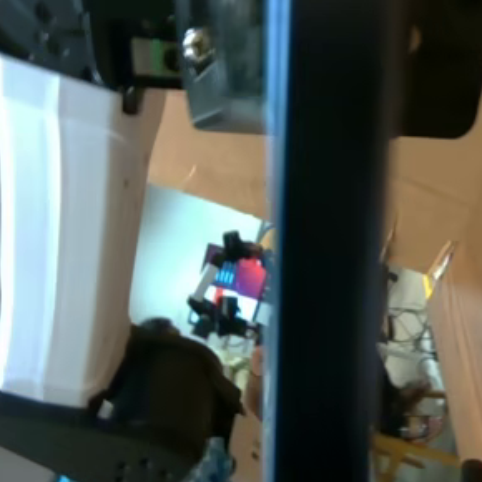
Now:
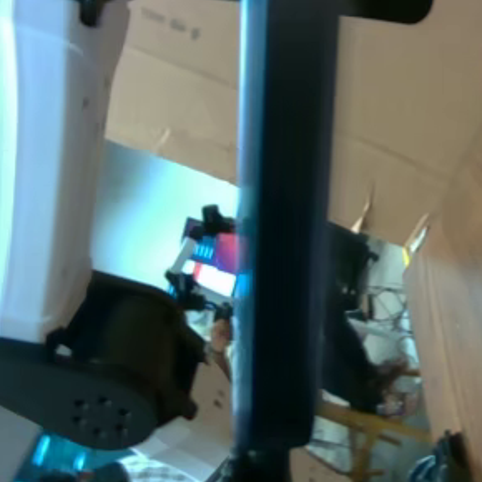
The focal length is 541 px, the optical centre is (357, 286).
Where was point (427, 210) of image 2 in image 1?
[450, 237]
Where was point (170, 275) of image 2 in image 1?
[192, 301]
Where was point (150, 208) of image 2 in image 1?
[171, 234]
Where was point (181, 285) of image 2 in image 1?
[204, 312]
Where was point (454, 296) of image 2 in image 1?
[481, 325]
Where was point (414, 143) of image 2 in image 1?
[436, 173]
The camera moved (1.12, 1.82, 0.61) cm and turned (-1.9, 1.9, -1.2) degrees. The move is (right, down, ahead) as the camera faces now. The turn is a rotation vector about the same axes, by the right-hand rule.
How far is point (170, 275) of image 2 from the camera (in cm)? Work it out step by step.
Same point in image 1: (192, 301)
Lens distortion: small
Corrected for the turn = (192, 301) rotated by (1.9, -1.9, 1.2) degrees = (172, 279)
Disparity in y = 279 − 275 = 4 px, too small to triangulate
Depth by eye ≈ 254.5 cm
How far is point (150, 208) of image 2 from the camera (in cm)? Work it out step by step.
Same point in image 1: (171, 234)
Lens distortion: small
Corrected for the turn = (171, 234) rotated by (1.9, -1.9, 1.2) degrees = (151, 211)
Disparity in y = 211 − 208 = 3 px, too small to triangulate
Depth by eye ≈ 377.4 cm
